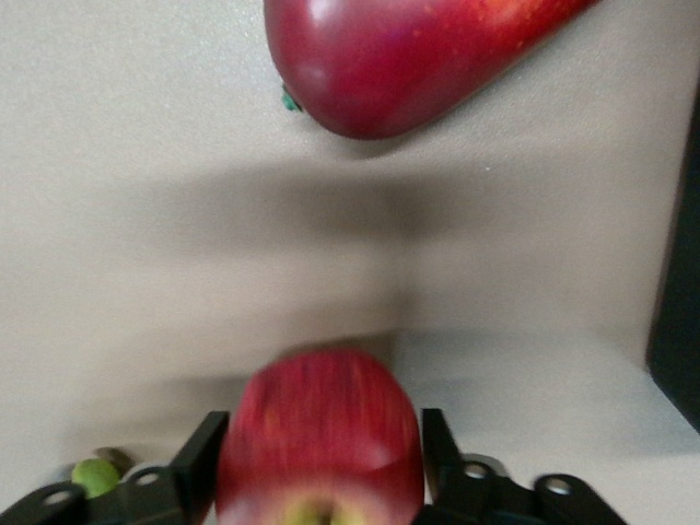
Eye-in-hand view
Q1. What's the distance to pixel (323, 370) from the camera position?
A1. 0.140 m.

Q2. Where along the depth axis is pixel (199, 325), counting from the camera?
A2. 0.163 m.

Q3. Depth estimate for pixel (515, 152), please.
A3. 0.141 m.

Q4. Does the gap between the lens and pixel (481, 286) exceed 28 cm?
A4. No.

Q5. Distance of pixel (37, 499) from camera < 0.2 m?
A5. Yes.

